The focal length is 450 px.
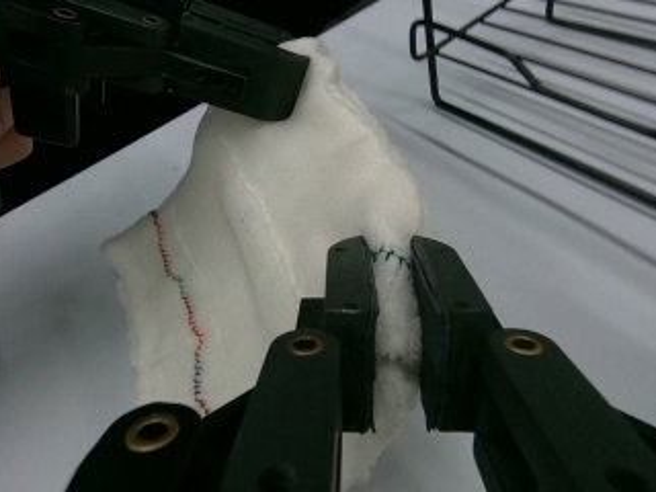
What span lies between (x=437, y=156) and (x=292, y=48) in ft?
0.36

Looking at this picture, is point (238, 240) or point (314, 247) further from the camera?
point (238, 240)

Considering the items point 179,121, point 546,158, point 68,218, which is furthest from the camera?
point 179,121

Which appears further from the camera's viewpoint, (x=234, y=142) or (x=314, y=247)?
(x=234, y=142)

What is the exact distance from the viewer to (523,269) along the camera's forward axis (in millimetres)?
179

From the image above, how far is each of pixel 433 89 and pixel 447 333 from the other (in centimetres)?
20.6

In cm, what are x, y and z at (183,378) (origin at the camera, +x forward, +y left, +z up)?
(17.2, 5.5, -5.1)

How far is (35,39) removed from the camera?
4.30 inches

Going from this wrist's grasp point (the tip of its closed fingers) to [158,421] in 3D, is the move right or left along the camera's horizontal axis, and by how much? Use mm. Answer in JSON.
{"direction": "left", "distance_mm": 36}

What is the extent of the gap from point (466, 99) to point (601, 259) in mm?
125

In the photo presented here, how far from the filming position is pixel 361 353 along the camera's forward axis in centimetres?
7.6

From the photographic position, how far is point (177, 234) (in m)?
0.19

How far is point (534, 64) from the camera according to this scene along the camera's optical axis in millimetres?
258

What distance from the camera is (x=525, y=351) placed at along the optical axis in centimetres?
6.5

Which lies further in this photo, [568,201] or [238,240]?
[568,201]

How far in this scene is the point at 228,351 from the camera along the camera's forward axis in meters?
0.16

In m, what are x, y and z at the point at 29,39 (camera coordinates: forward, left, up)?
(0.109, 0.071, 0.049)

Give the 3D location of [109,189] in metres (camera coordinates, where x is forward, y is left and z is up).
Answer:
(0.275, 0.132, 0.034)

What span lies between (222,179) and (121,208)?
0.427 ft

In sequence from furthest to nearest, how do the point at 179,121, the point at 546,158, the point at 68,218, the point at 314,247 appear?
the point at 179,121
the point at 68,218
the point at 546,158
the point at 314,247

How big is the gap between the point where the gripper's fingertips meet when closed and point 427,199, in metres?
0.11

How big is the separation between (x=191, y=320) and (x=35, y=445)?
0.08m

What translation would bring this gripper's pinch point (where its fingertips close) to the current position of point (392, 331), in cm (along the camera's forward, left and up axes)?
(-2.2, 0.1, -0.9)

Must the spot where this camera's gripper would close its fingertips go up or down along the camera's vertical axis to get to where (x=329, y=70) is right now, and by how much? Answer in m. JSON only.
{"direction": "up", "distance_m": 0.065}

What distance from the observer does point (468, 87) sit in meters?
0.26

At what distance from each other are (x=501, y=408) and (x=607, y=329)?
0.407 ft

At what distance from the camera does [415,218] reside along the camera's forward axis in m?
0.10
